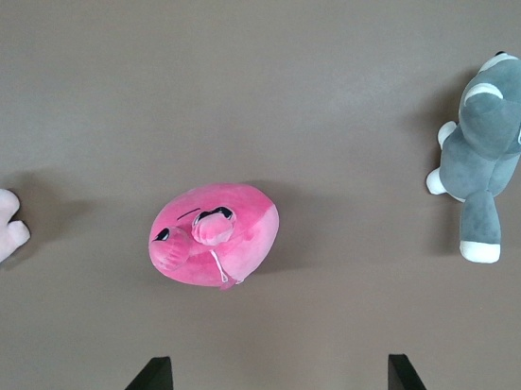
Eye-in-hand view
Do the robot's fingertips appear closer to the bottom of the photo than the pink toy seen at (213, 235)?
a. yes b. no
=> a. yes
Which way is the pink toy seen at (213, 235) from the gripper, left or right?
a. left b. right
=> a. left
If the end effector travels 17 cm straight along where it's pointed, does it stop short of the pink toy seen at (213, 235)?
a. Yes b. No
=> a. Yes
